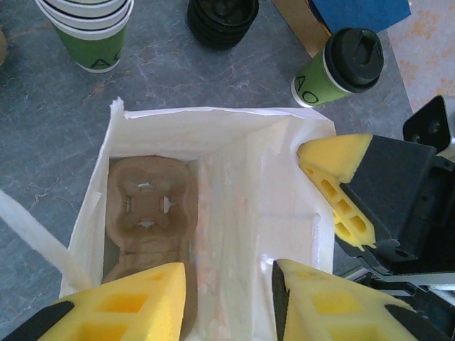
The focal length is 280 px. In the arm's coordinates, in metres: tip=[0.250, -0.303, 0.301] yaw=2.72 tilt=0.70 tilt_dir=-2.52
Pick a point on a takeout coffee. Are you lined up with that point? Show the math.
Takeout coffee: pixel (340, 65)
Where the gripper would land if lowered vertically: (144, 229)
Offset right in the picture ≈ 0.221 m
Offset up in the picture ≈ 0.200 m
Picture right, in the arm's axes = (cos(yaw), sin(yaw)) = (cos(2.72), sin(2.72)) = (-0.912, 0.409)
Picture up, in the arm's axes = (-sin(yaw), cos(yaw)) = (-0.409, -0.912)
Move = offset right · picture right + offset up · picture up = 0.221 · (-0.912, 0.409) + 0.200 · (-0.409, -0.912) = (-0.283, -0.092) m
Goal = tip + move = (0.250, -0.303) + (-0.283, -0.092) = (-0.033, -0.395) m
Distance to move = √((-0.283)² + (-0.092)²) = 0.298 m
Lined up (within 0.02 m)? 0.298 ≥ 0.02, so no
